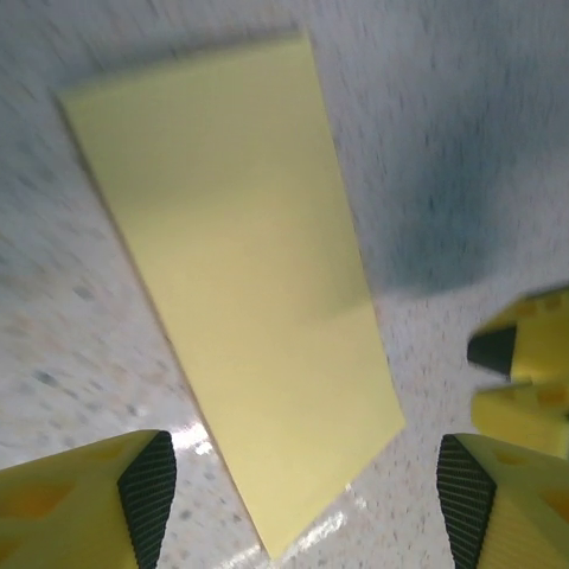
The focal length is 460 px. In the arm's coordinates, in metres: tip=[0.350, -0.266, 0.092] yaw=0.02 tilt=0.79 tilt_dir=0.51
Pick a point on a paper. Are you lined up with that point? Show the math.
Paper: at (241, 274)
Where the gripper would land if it went straight down: (148, 364)
Error right in the picture ~ 0.036 m
Error up in the picture ~ 0.027 m
Picture right, in the arm's axes = (cos(yaw), sin(yaw)) = (cos(0.02), sin(0.02)) = (1.000, 0.020)
Picture up, in the arm's axes = (-sin(yaw), cos(yaw)) = (-0.020, 1.000)
Move = error right * picture right + error up * picture up = 0.036 * (1.000, 0.020) + 0.027 * (-0.020, 1.000) = (0.035, 0.028) m
Target = tip + move = (0.350, -0.266) + (0.035, 0.028) = (0.385, -0.238) m
Distance to move = sqrt(0.035**2 + 0.028**2) = 0.045 m
Lined up (within 0.02 m)? 0.045 >= 0.02, so no
